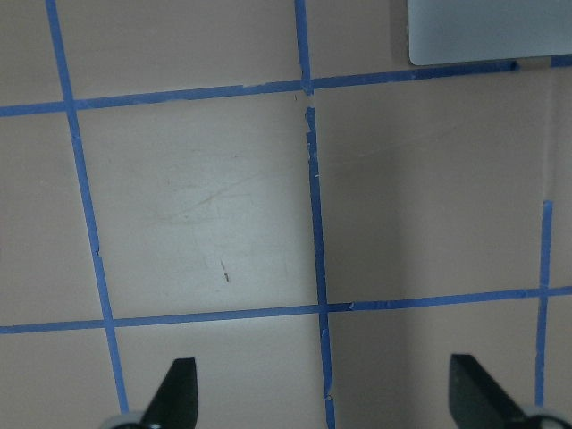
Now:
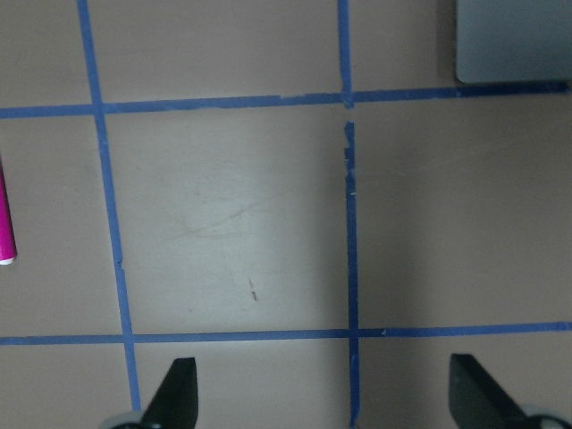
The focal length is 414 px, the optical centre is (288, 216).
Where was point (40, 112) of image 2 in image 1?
[13, 109]
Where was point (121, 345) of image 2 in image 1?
[103, 330]
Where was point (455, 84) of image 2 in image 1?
[409, 67]
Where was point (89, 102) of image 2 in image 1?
[61, 99]
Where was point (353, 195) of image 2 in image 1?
[316, 177]
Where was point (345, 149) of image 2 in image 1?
[307, 134]
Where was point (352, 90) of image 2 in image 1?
[311, 77]
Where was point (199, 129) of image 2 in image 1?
[167, 119]
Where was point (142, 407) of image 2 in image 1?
[127, 389]
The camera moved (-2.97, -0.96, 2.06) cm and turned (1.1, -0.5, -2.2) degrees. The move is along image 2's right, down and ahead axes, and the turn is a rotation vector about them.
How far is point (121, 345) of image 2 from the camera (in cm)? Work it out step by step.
Match in image 1: (103, 330)
Lens distortion: small
Without the rotation = (103, 330) rotated by (-1.1, 0.5, 2.2) degrees = (102, 331)
Disparity in x = 102 - 121 = -19 px
Pixels from centre = 102 - 288 = -186 px
Depth = (focal length * move right - pixels from centre * move ahead) / disparity = (414 * (-2.97) - (-186) * 2.06) / (-19) = (-1229.58 - (-383.16)) / (-19) = -846.42 / (-19) = 44.5 cm
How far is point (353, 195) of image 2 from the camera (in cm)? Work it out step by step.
Match in image 1: (316, 177)
Lens distortion: small
Without the rotation = (316, 177) rotated by (-1.1, 0.5, 2.2) degrees = (321, 186)
Disparity in x = 321 - 353 = -32 px
Pixels from centre = 321 - 288 = 33 px
Depth = (focal length * move right - pixels from centre * move ahead) / disparity = (414 * (-2.97) - 33 * 2.06) / (-32) = (-1229.58 - 67.98) / (-32) = -1297.56 / (-32) = 40.5 cm
